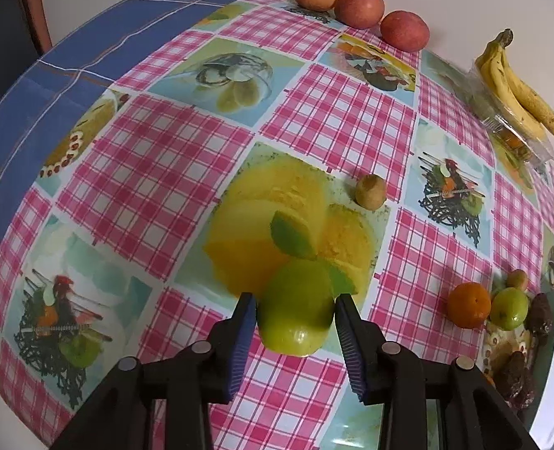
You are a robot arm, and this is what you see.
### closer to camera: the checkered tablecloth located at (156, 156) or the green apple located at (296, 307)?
green apple

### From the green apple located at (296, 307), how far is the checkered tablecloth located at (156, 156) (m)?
0.141

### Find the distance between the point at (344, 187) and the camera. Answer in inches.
6.9

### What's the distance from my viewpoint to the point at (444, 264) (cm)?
16.5

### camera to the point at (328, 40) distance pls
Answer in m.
0.244

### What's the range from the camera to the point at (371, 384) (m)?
0.059

